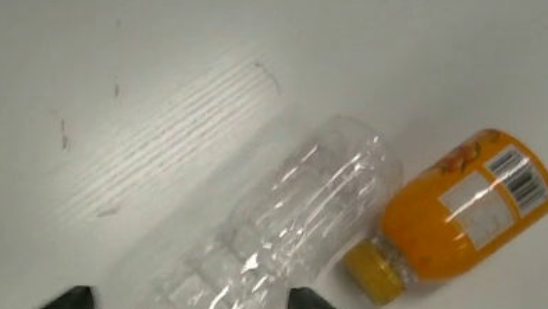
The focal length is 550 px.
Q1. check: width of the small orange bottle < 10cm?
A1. Yes.

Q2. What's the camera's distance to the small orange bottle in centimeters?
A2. 29.4cm.

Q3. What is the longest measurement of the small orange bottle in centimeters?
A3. 11.8cm.

